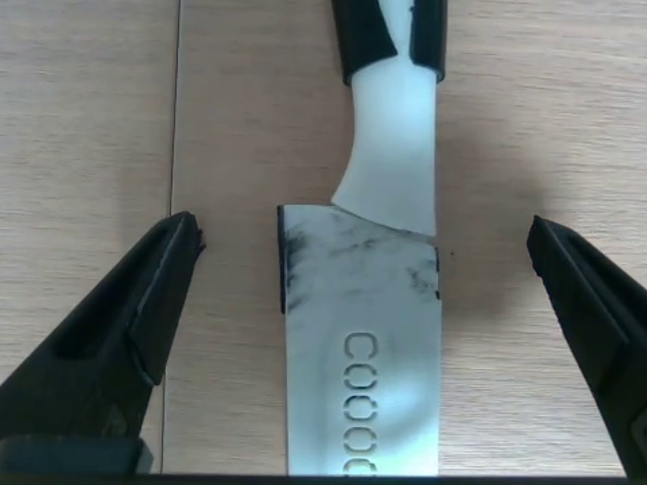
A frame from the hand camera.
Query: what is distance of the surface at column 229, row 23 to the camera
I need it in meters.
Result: 0.131
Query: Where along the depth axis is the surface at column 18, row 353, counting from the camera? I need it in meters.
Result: 0.132
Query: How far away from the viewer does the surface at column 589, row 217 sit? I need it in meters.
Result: 0.135
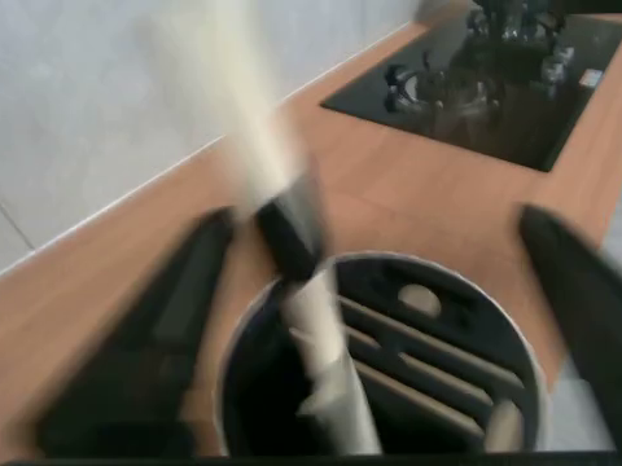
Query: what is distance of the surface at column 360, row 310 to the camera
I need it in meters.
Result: 0.219
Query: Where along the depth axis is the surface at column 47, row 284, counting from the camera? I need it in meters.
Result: 0.512
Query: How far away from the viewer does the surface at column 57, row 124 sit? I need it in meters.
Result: 0.530
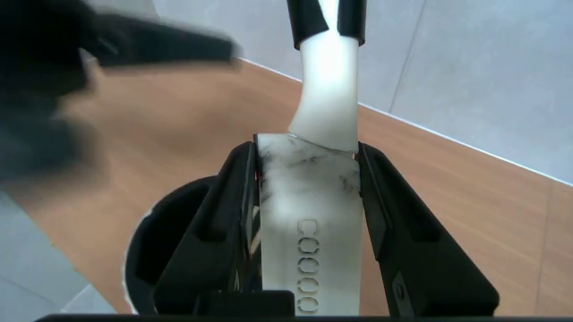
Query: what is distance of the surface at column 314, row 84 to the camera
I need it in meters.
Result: 0.116
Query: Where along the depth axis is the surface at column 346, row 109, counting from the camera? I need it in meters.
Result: 0.117
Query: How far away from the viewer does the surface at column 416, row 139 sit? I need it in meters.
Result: 0.584
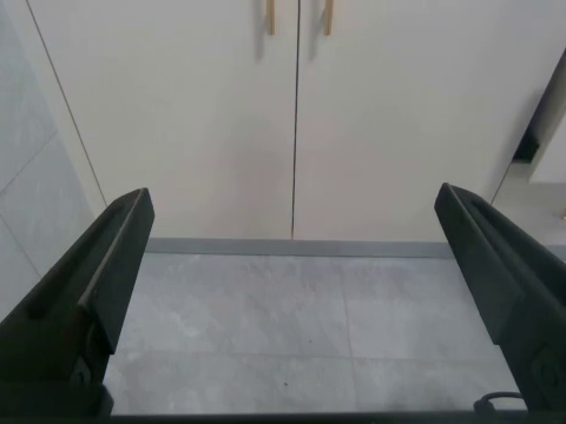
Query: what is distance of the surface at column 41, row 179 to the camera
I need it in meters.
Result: 0.634
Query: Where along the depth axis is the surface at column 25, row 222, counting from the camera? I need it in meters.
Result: 0.590
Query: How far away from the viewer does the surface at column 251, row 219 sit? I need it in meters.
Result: 0.854
